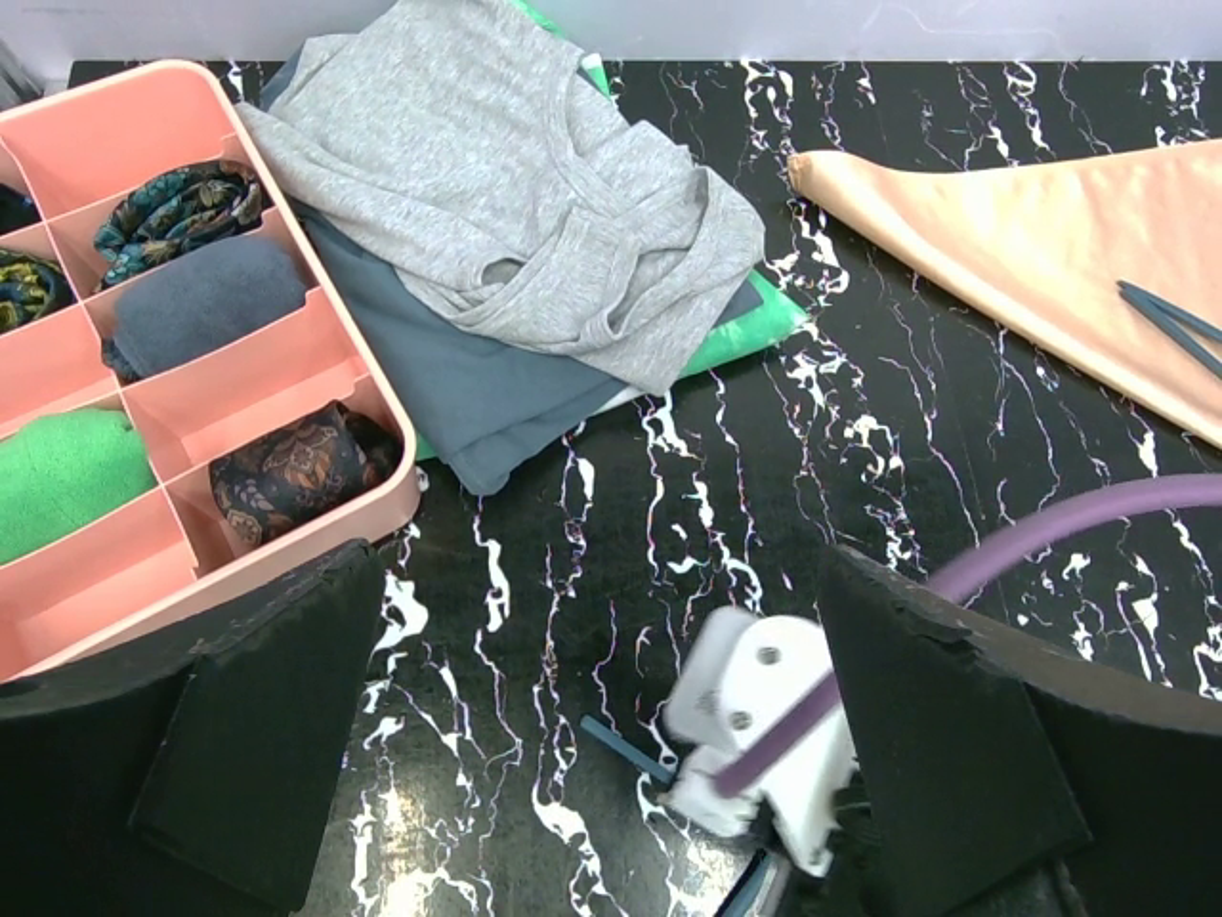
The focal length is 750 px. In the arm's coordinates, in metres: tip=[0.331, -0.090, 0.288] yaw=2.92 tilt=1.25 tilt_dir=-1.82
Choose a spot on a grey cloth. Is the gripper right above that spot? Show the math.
Grey cloth: at (554, 228)
Where the gripper would land: (567, 692)
Gap right in the image ≈ -0.018 m
Gap up in the image ≈ 0.259 m
Image right, in the arm's axes = (cos(yaw), sin(yaw)) = (cos(2.92), sin(2.92)) = (-0.976, 0.220)
Image up, in the arm's axes = (-sin(yaw), cos(yaw)) = (-0.220, -0.976)
Move = gap right × image right + gap up × image up = -0.018 × (-0.976, 0.220) + 0.259 × (-0.220, -0.976) = (-0.039, -0.257) m
New position = tip + move = (0.331, -0.090) + (-0.039, -0.257) = (0.292, -0.347) m
Length of the move = √((-0.039)² + (-0.257)²) = 0.260 m
Lined up (within 0.02 m)? 0.260 ≥ 0.02, so no
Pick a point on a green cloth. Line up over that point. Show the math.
Green cloth: at (73, 467)
Where the gripper would land: (567, 692)
Gap right in the image ≈ -0.236 m
Gap up in the image ≈ 0.089 m
Image right, in the arm's axes = (cos(yaw), sin(yaw)) = (cos(2.92), sin(2.92)) = (-0.976, 0.220)
Image up, in the arm's axes = (-sin(yaw), cos(yaw)) = (-0.220, -0.976)
Move = gap right × image right + gap up × image up = -0.236 × (-0.976, 0.220) + 0.089 × (-0.220, -0.976) = (0.211, -0.139) m
New position = tip + move = (0.331, -0.090) + (0.211, -0.139) = (0.542, -0.229) m
Length of the move = √(0.211² + (-0.139)²) = 0.253 m
Lined up before moving (within 0.02 m)? 0.253 ≥ 0.02, so no
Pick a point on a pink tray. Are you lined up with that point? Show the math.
Pink tray: at (163, 558)
Where the gripper would land: (567, 692)
Gap right in the image ≈ -0.225 m
Gap up in the image ≈ 0.065 m
Image right, in the arm's axes = (cos(yaw), sin(yaw)) = (cos(2.92), sin(2.92)) = (-0.976, 0.220)
Image up, in the arm's axes = (-sin(yaw), cos(yaw)) = (-0.220, -0.976)
Move = gap right × image right + gap up × image up = -0.225 × (-0.976, 0.220) + 0.065 × (-0.220, -0.976) = (0.205, -0.113) m
New position = tip + move = (0.331, -0.090) + (0.205, -0.113) = (0.536, -0.203) m
Length of the move = √(0.205² + (-0.113)²) = 0.234 m
Lined up (within 0.02 m)? 0.234 ≥ 0.02, so no
